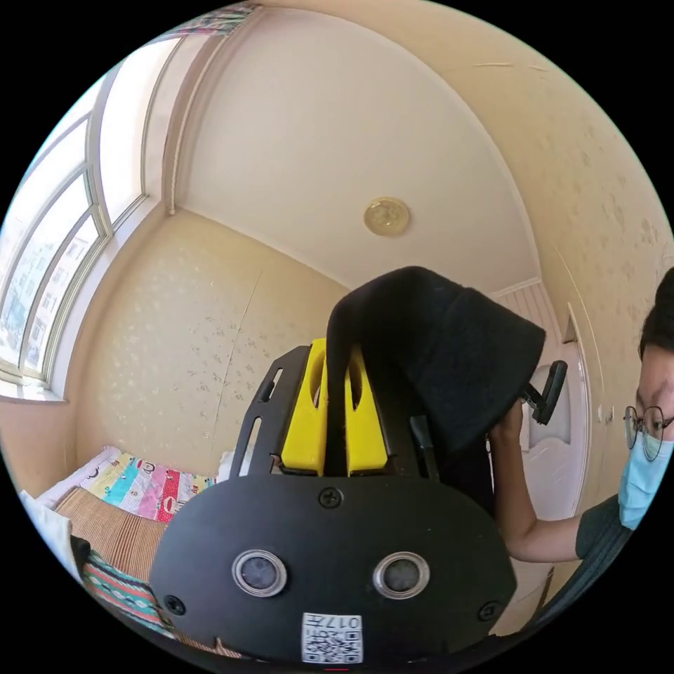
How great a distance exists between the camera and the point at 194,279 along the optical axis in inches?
71.88

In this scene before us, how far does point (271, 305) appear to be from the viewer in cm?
228.0

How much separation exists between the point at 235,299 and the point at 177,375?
1.04 m

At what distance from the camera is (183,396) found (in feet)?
5.04

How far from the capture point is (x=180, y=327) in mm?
1660

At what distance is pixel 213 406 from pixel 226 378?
0.32 metres

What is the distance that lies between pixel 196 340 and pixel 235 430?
3.269 feet

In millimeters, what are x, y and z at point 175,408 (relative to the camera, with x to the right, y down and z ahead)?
(-1576, 611, 1466)

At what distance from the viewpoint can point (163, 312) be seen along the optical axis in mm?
1574

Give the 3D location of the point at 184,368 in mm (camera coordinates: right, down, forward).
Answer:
(-1530, 233, 1607)

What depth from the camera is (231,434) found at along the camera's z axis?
170.4 centimetres

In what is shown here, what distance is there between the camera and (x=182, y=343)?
163.9 cm

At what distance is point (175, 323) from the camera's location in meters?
1.64

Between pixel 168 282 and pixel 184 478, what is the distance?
2011 mm
